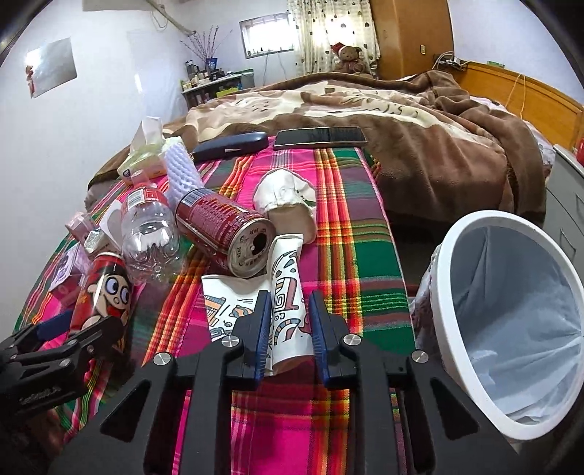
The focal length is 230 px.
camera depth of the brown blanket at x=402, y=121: 0.505 m
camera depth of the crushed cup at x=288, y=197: 0.176 m
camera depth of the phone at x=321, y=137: 0.349 m
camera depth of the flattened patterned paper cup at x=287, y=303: 0.108 m
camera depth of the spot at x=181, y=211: 0.178 m
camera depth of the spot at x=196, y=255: 0.201 m
